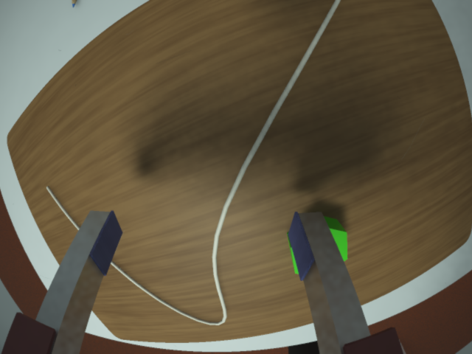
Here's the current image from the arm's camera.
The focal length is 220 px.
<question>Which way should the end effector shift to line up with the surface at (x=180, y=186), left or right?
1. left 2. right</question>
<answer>1.</answer>
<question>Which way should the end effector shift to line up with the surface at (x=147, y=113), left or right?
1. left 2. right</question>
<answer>1.</answer>
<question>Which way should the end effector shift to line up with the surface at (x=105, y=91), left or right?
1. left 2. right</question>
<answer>1.</answer>
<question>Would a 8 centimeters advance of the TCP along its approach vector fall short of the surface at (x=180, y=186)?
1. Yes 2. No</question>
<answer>2.</answer>
